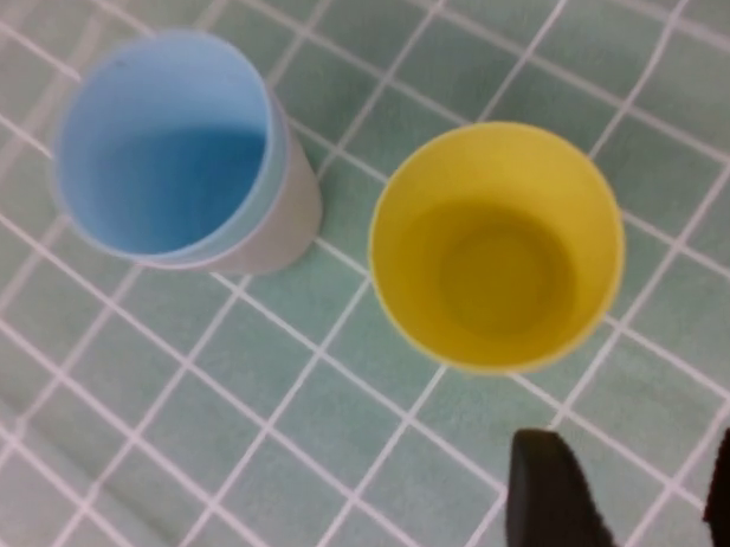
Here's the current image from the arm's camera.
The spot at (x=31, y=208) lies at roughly 35.9 centimetres from the camera.
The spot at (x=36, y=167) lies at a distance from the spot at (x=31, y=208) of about 2.2 centimetres.
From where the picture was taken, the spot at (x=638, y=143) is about 31.4 centimetres away.
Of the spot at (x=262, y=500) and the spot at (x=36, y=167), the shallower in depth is the spot at (x=262, y=500).
